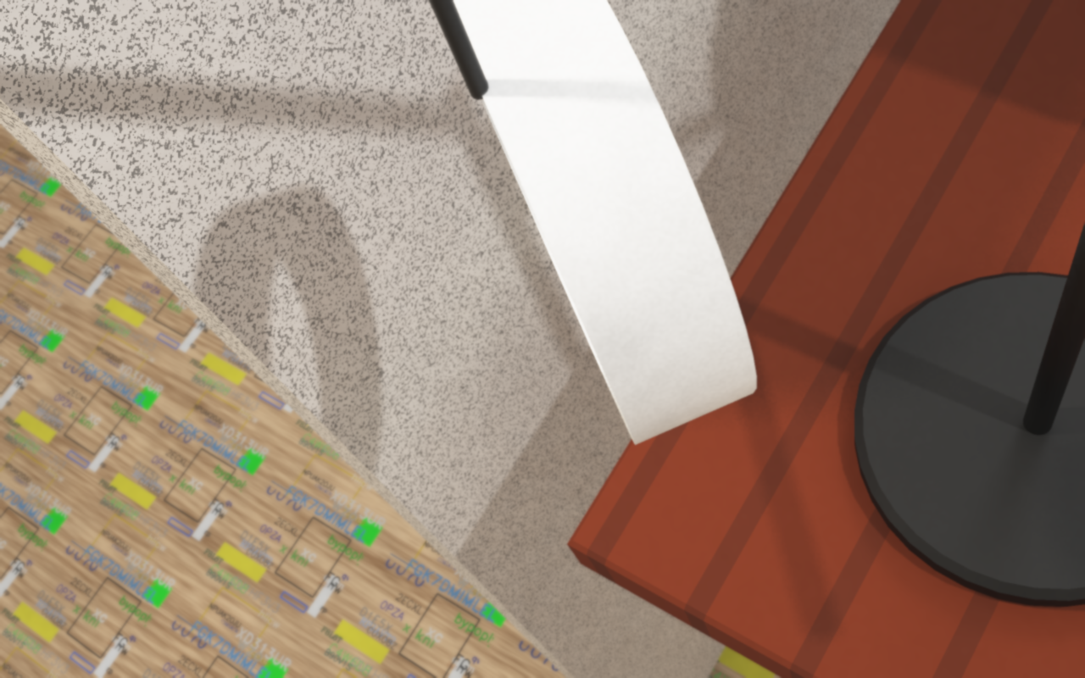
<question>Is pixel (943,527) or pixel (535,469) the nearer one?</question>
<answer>pixel (943,527)</answer>
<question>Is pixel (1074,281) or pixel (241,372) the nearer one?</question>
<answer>pixel (1074,281)</answer>
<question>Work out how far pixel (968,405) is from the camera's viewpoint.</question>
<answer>42.3 centimetres</answer>
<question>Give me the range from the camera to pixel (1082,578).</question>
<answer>38.9 centimetres</answer>
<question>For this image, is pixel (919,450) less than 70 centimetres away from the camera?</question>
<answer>yes</answer>
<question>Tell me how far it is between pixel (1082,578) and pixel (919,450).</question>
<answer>6.5 centimetres</answer>
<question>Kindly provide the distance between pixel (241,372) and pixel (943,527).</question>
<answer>132.4 centimetres</answer>
